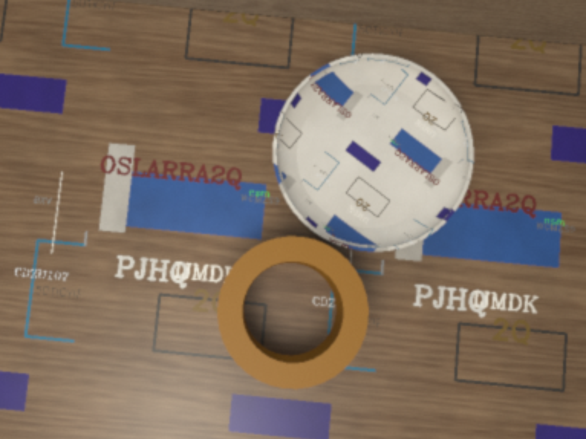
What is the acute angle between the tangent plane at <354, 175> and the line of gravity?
90°
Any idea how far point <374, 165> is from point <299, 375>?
18 cm
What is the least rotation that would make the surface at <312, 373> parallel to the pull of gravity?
90°
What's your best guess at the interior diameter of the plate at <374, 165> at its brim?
16 cm
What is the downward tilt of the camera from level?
84°
